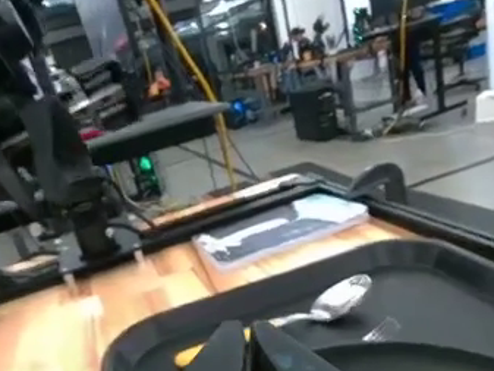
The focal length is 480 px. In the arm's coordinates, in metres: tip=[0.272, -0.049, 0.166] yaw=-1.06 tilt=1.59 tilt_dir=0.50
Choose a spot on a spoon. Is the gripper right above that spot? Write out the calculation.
Spoon: at (337, 299)
Spot straight below the gripper: below the picture
Error right in the picture ≈ 0.079 m
Error up in the picture ≈ 0.298 m
Picture right, in the arm's axes = (cos(yaw), sin(yaw)) = (cos(-1.06), sin(-1.06)) = (0.489, -0.872)
Picture up, in the arm's axes = (-sin(yaw), cos(yaw)) = (0.872, 0.489)
Move = error right * picture right + error up * picture up = 0.079 * (0.489, -0.872) + 0.298 * (0.872, 0.489) = (0.298, 0.077) m
Target = tip + move = (0.272, -0.049) + (0.298, 0.077) = (0.570, 0.028) m
Distance to move = sqrt(0.298^2 + 0.077^2) = 0.308 m
Lined up (within 0.02 m)? 0.308 >= 0.02, so no
